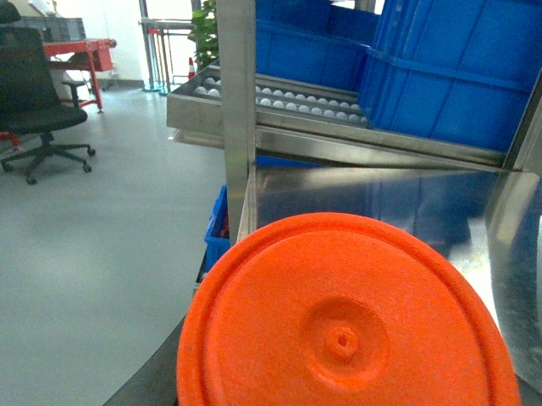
Hey, which is nearer the camera, pixel 279,344 or pixel 365,56?
Options: pixel 365,56 | pixel 279,344
pixel 279,344
How do pixel 235,294 and pixel 414,86 compare, which is closer to the camera?
Options: pixel 414,86 | pixel 235,294
pixel 235,294
For the log: distance between pixel 365,56 and pixel 395,379?
Options: 1.246 m | 2.387 m
1.246 m
dist pixel 228,288 to pixel 235,294?
0.002 m
Compute the depth of pixel 190,375 in camera coordinates.
Options: 0.019 m | 0.064 m | 0.010 m | 0.035 m
0.064 m
Tell me how far into the scene pixel 395,379 sits, measured from the camera.
Options: 0.065 m | 0.038 m | 0.013 m | 0.022 m
0.065 m
Report the depth value at pixel 228,288.
Options: 0.020 m | 0.038 m | 0.071 m
0.071 m
